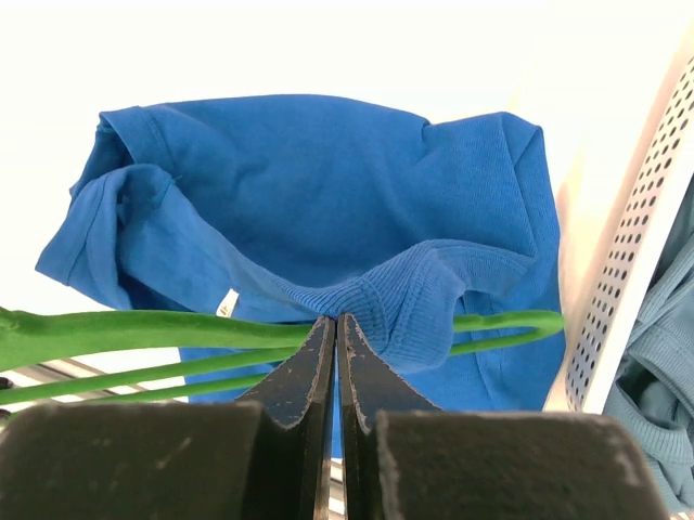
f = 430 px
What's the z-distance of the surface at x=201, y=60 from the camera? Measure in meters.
0.318 meters.
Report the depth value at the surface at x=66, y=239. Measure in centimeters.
28.2 centimeters.
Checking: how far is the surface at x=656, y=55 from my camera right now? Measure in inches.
11.3 inches.
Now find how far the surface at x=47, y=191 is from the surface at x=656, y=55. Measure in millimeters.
464 millimeters.
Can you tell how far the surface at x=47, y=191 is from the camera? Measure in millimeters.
339 millimeters.
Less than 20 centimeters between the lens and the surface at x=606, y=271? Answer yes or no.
No.
